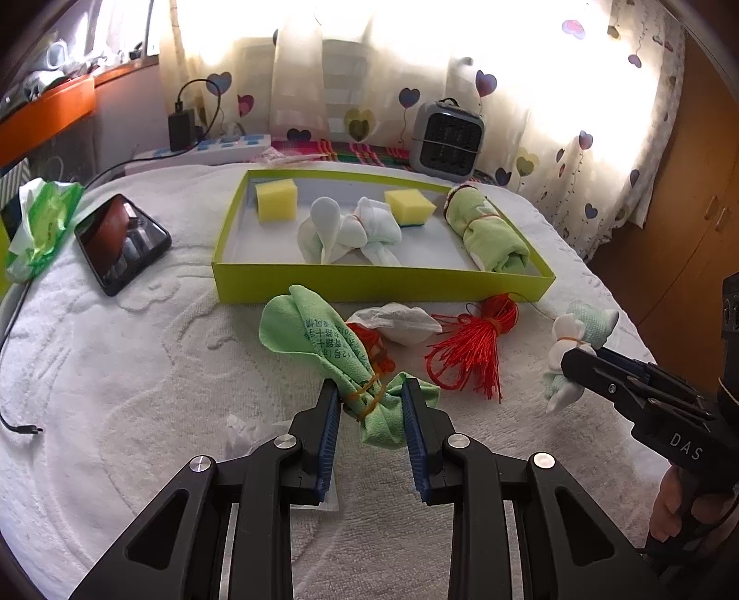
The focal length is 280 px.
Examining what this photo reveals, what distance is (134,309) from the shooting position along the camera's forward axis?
153 mm

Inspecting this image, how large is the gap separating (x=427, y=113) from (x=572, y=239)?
70.7 cm

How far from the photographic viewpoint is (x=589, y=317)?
14.3 centimetres

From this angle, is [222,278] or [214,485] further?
[222,278]

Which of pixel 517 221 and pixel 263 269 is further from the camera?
pixel 517 221

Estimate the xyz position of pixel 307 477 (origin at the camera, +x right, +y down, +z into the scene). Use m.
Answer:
(-0.016, 0.044, 0.067)

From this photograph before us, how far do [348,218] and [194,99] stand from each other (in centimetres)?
43.3

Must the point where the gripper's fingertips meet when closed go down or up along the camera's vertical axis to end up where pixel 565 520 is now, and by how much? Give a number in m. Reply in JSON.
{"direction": "down", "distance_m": 0.017}

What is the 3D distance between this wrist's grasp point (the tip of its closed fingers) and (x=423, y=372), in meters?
0.055

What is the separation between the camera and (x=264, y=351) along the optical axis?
16.0 centimetres

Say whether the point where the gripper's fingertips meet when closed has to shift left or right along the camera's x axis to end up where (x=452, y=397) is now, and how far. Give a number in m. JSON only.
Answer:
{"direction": "right", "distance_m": 0.052}

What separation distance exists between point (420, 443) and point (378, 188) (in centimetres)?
26.4

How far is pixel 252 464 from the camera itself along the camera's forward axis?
6.5 centimetres

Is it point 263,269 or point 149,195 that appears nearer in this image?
point 263,269

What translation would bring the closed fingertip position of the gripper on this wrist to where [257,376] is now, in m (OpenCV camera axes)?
(-0.063, 0.001, 0.019)

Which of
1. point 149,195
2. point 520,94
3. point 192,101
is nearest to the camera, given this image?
point 149,195

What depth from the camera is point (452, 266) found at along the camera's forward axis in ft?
0.795

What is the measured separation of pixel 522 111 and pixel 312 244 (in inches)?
22.38

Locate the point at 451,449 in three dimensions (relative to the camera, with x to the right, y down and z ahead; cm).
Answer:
(2.3, 3.9, 7.2)

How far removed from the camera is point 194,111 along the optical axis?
305mm

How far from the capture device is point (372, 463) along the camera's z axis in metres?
0.130

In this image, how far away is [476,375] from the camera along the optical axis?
0.584ft

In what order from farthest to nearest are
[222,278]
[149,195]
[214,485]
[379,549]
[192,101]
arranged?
[192,101], [149,195], [222,278], [379,549], [214,485]

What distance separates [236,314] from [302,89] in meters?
0.428

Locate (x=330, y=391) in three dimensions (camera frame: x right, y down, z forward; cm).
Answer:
(-1.5, 2.9, 10.4)

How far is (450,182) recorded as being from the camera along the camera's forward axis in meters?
0.429

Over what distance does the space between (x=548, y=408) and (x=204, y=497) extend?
176 millimetres
